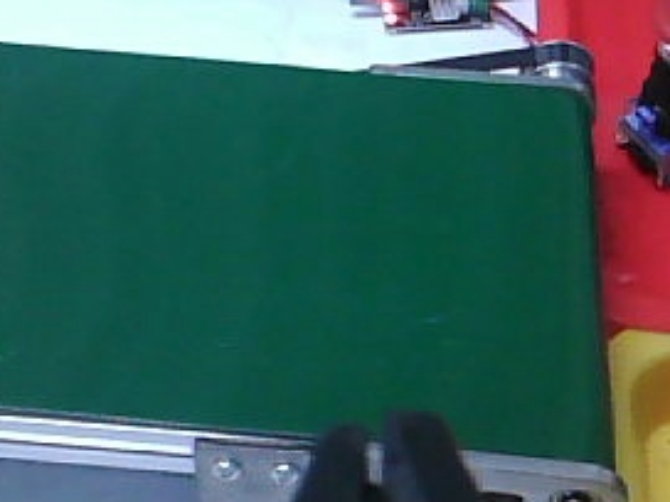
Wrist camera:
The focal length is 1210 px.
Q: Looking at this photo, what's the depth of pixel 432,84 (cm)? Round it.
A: 41 centimeters, roughly.
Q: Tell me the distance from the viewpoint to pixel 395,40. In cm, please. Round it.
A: The camera is 54 centimeters from pixel 395,40.
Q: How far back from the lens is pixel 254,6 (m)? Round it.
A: Estimated at 0.55 meters.
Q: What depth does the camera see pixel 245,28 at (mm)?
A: Around 543 millimeters.
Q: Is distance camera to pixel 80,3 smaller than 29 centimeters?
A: Nope.
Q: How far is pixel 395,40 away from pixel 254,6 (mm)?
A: Close to 68 millimeters.
